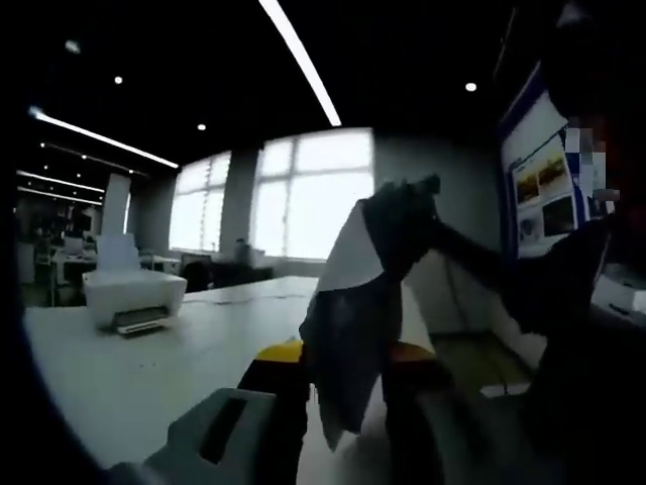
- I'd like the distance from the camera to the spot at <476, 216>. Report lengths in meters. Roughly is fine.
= 2.1
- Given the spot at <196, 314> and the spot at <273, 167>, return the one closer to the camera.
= spot at <196, 314>
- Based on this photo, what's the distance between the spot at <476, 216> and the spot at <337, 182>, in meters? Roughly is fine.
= 1.8
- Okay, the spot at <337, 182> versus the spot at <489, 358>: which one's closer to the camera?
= spot at <489, 358>
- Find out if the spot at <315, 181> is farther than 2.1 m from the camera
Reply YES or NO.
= YES
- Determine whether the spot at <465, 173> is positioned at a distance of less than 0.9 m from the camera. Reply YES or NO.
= NO
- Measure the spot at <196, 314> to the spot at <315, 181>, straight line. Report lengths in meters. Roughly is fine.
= 2.4
